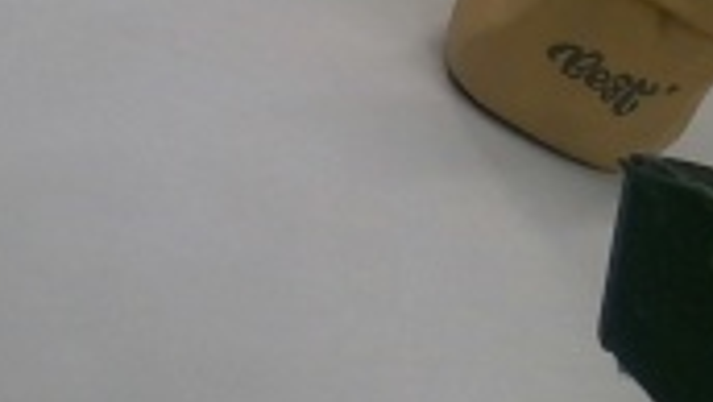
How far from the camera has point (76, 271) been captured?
0.616 ft

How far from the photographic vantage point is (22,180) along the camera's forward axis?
197 millimetres

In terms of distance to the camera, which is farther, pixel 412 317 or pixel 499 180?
pixel 499 180

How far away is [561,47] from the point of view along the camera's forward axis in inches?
11.37

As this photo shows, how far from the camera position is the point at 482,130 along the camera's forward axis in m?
0.306

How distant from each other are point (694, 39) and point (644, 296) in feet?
0.662

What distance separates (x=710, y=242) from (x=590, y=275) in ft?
0.626

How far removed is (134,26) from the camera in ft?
0.839

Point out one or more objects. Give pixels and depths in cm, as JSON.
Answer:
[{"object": "holder", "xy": [607, 51], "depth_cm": 28.6}]

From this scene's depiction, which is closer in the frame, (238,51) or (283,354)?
(283,354)

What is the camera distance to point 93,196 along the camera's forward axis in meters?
0.204

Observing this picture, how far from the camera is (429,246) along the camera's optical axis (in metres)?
0.252

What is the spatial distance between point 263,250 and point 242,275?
11mm

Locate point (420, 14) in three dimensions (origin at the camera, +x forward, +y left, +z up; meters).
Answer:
(0.342, -0.022, 0.069)

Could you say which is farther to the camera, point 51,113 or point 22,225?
point 51,113

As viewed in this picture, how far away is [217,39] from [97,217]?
0.295ft

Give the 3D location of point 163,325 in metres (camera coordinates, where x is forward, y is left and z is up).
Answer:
(0.190, 0.042, -0.027)

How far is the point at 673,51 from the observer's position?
0.285m
